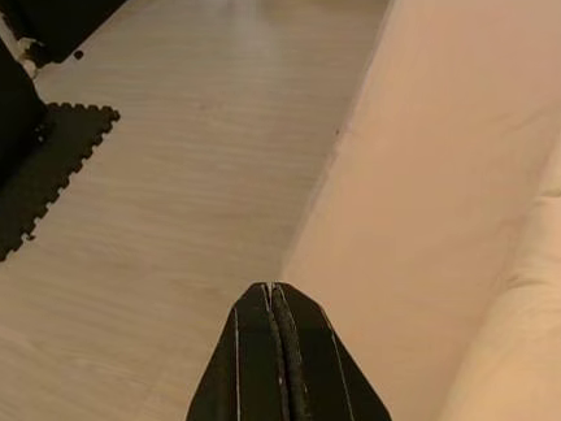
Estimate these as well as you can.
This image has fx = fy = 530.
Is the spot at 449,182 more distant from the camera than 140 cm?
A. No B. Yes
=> A. No
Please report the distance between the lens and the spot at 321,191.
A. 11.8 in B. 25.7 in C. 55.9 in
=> B. 25.7 in
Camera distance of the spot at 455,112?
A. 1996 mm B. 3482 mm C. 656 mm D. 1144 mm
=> C. 656 mm
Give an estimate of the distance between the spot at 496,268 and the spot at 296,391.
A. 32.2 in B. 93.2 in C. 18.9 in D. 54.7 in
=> C. 18.9 in
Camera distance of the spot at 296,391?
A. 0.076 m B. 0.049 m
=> A. 0.076 m
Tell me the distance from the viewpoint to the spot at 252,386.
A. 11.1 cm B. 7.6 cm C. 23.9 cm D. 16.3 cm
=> B. 7.6 cm
